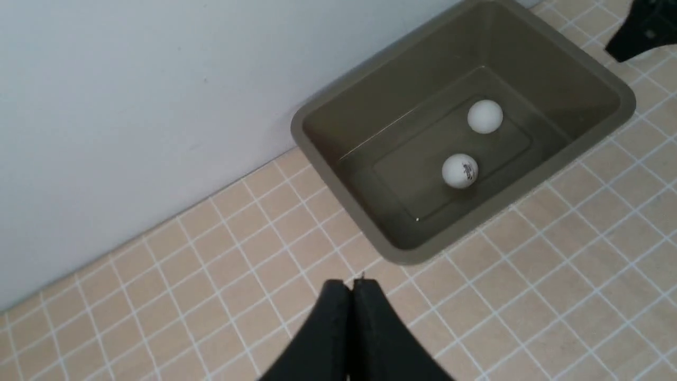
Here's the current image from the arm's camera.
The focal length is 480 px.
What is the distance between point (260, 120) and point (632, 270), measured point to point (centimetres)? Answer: 43.4 cm.
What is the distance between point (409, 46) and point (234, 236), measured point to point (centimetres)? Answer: 30.7 cm.
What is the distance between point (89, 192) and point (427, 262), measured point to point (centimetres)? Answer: 37.5 cm.
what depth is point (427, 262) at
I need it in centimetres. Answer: 52.7 cm.
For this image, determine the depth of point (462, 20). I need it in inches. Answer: 22.2 in.
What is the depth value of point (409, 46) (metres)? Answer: 0.551 m.
